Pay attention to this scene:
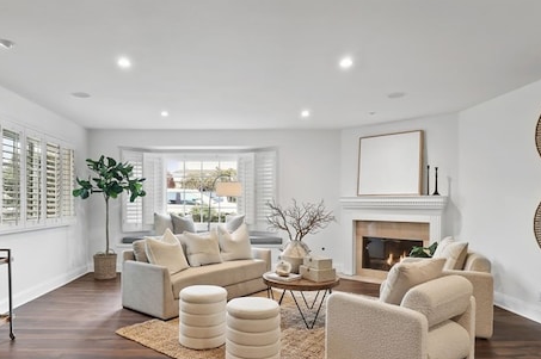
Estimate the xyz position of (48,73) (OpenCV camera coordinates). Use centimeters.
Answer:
(-219, -104, 350)

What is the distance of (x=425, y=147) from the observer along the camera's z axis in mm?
5779

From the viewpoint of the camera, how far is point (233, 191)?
5.92m

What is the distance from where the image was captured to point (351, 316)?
244cm

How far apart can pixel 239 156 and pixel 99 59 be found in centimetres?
375

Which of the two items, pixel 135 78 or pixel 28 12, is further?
pixel 135 78

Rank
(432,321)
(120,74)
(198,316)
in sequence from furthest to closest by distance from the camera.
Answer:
(120,74) → (198,316) → (432,321)

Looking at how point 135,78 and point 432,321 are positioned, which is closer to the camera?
point 432,321

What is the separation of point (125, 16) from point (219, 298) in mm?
2290

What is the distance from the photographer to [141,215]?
20.9 ft

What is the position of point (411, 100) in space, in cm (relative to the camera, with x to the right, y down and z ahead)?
(173, -96, 483)

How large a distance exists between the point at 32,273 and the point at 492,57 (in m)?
5.52

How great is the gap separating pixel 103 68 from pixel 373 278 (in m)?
4.89

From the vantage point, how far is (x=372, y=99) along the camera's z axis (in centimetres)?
473

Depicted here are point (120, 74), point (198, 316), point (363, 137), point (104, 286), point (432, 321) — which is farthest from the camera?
point (363, 137)

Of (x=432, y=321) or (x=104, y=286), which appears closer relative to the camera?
(x=432, y=321)

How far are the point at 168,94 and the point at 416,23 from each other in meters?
2.69

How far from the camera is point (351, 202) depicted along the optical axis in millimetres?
6238

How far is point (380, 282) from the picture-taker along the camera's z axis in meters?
5.79

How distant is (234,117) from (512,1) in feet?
12.0

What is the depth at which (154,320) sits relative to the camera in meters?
3.66

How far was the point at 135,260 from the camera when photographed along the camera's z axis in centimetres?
413

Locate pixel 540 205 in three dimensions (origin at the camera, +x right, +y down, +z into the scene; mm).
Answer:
(2731, 284, 4014)
